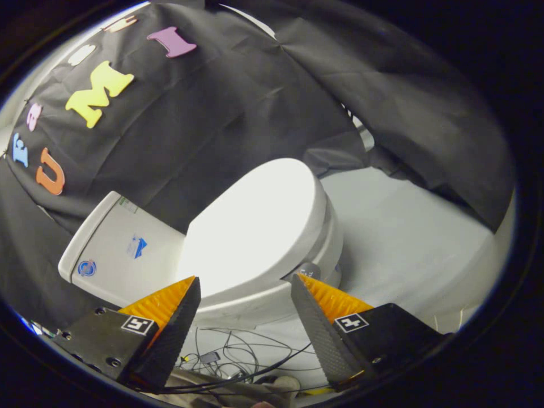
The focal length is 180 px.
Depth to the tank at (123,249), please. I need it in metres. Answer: 0.364
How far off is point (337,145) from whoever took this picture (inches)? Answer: 36.9
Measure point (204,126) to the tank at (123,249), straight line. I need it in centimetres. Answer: 77.9
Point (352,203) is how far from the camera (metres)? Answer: 0.780
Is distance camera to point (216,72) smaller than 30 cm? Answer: no
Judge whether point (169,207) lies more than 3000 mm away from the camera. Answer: no
